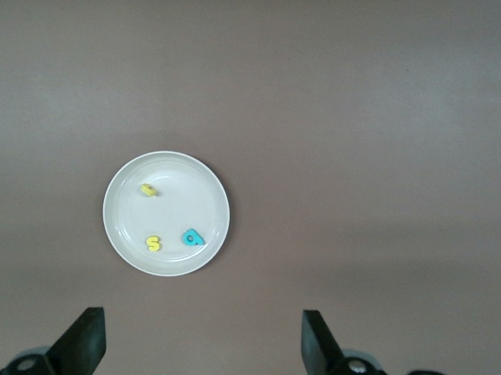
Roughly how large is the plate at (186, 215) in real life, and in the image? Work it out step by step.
Real size ≈ 19.9 cm
Edges: (103, 213), (229, 213)
Apparent size = 229 − 103 = 126 px
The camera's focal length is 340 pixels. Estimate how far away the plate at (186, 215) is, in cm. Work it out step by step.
Distance = focal length × real size / apparent size = 340 × 19.9 / 126 = 53.7 cm
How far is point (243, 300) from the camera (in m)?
0.56
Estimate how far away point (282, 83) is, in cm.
51.3
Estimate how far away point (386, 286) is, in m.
0.55
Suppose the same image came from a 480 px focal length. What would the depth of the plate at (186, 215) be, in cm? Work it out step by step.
Distance = focal length × real size / apparent size = 480 × 19.9 / 126 = 75.8 cm
